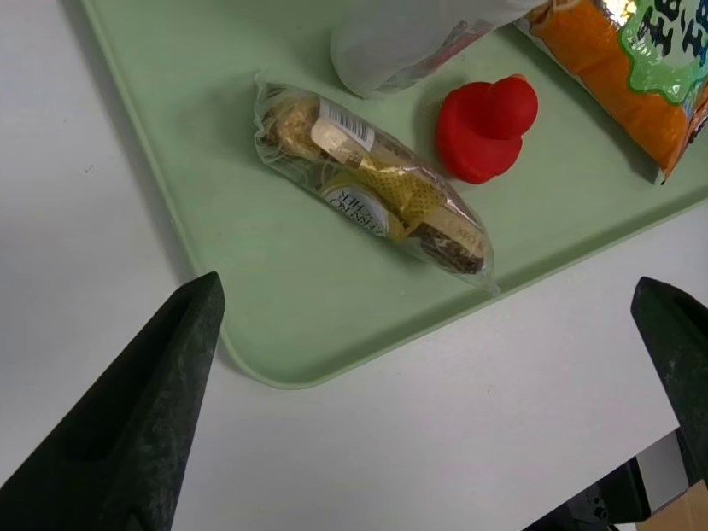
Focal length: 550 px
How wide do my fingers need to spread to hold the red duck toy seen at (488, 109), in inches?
~1.8 inches
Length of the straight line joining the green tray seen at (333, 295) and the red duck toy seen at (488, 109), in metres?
~0.111 metres
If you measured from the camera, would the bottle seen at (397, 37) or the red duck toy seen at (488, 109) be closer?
The bottle
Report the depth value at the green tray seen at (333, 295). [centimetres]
~26.2 centimetres
